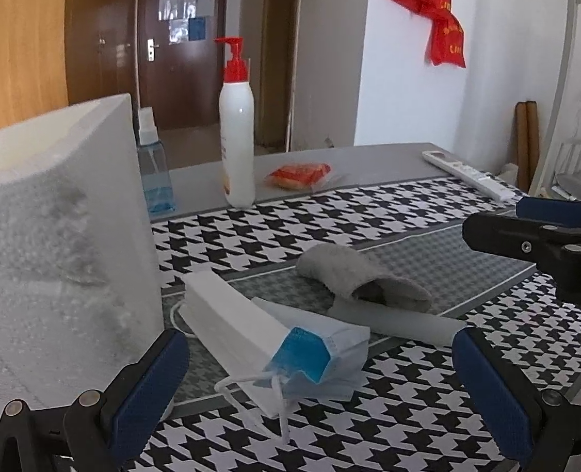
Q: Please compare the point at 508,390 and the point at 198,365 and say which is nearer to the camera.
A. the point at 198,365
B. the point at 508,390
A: B. the point at 508,390
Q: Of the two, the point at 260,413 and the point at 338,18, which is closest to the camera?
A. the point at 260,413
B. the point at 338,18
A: A. the point at 260,413
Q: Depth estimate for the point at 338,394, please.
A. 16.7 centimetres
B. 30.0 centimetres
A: A. 16.7 centimetres
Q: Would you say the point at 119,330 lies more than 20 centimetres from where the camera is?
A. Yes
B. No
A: B. No
